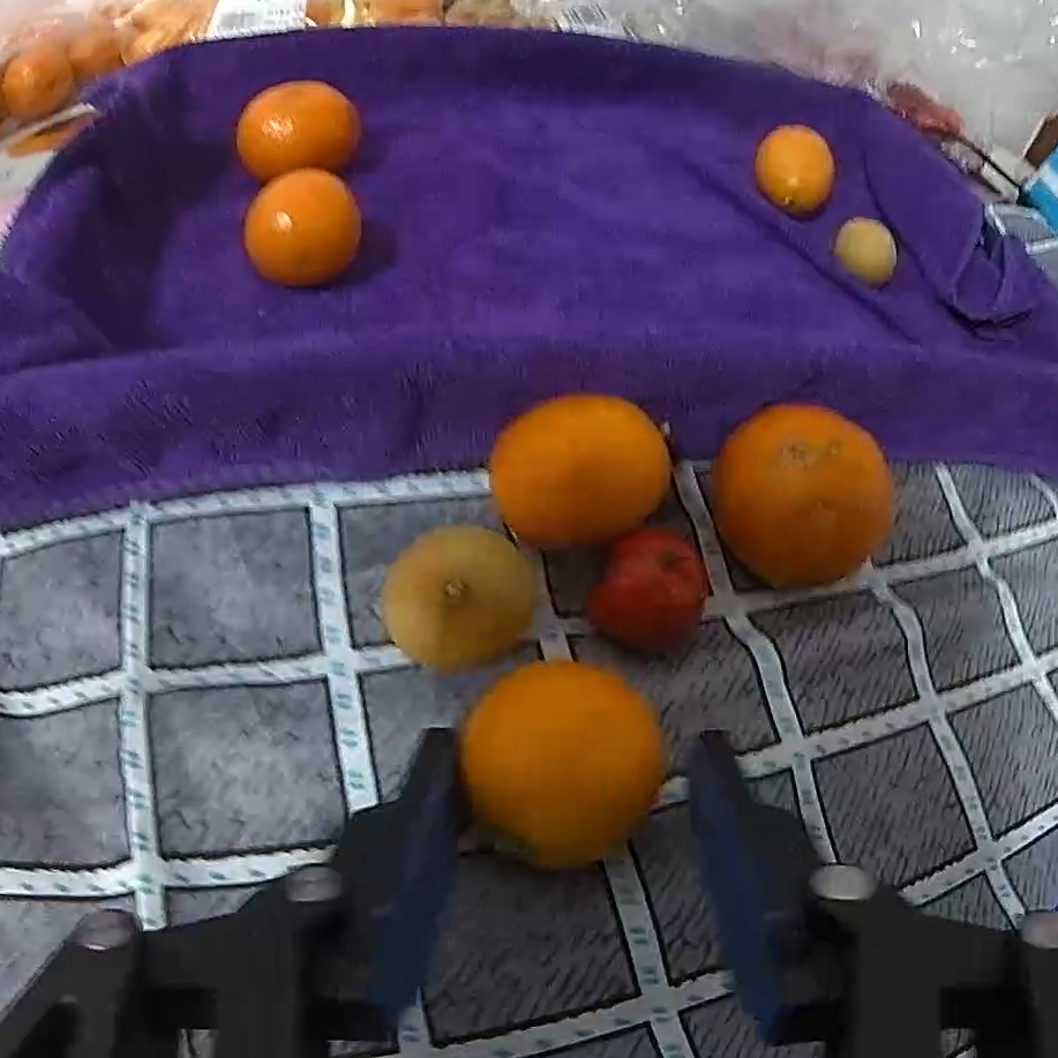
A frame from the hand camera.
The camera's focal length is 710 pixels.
Operator: Teleop here, how wide is the red fruit @ <647, 588> so I can set the jaws? (in mm) Digits only.
Robot: 22
Operator: Teleop here, how wide is the yellow fruit @ <457, 594> so I can set the jaws? (in mm) Digits only.
Robot: 29
Operator: Can you tell me whether the kumquat @ <795, 167> or the red fruit @ <647, 588> is closer to the camera?
Robot: red fruit
Operator: Give me the range from the camera to the yellow fruit @ <457, 594>. (in mm) Digits only.
Robot: 120
Operator: Out of the orange @ <561, 762> and the small yellow-green fruit @ <867, 248>, which is closer in?
Robot: orange
